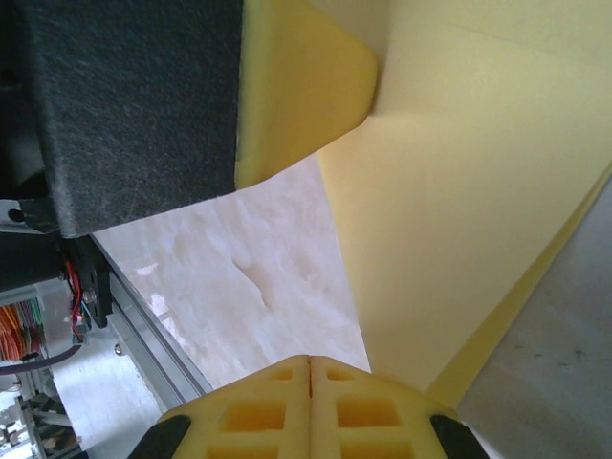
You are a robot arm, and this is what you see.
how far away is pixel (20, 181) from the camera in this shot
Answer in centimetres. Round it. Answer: 7 cm.
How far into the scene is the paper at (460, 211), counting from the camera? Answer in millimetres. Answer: 79 mm.
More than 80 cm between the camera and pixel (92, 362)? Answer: No.
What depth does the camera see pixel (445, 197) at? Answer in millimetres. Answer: 81 mm.
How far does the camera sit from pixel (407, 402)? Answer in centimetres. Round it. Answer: 7 cm.
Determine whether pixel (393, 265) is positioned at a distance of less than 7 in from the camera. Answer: Yes.
